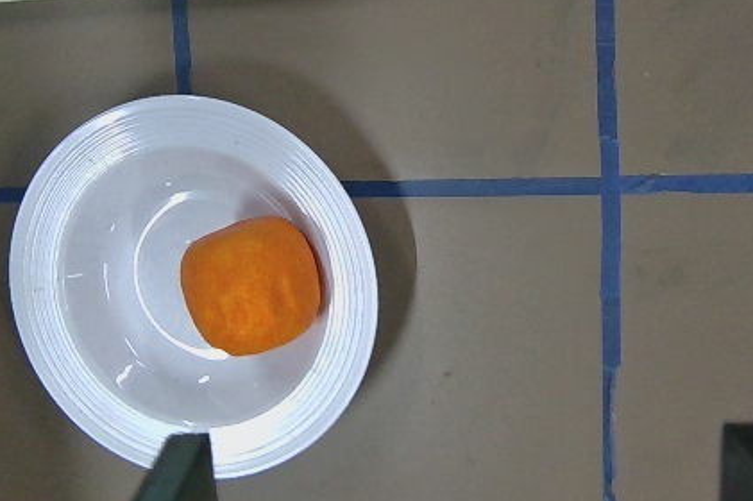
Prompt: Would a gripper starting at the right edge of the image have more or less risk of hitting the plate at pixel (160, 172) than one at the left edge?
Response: less

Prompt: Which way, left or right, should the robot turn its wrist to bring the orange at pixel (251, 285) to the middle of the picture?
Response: left

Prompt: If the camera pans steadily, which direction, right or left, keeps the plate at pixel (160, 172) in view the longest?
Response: left

